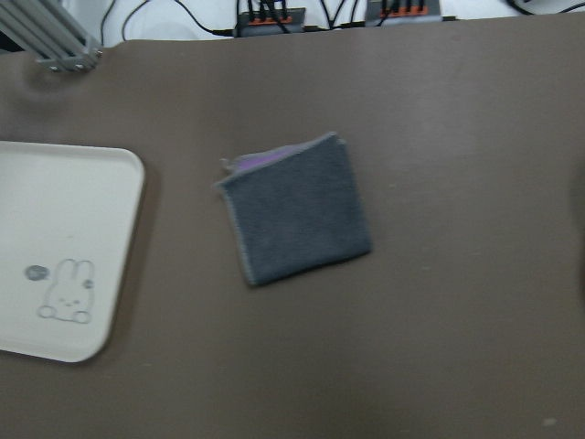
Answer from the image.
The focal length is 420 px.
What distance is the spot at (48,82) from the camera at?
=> 0.505 meters
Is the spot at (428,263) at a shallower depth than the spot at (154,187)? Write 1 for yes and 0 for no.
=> 1
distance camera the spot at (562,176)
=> 0.384 meters
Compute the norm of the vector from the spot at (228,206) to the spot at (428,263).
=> 0.200 meters
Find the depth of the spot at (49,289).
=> 0.440 meters
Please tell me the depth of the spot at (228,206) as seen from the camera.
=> 0.424 meters
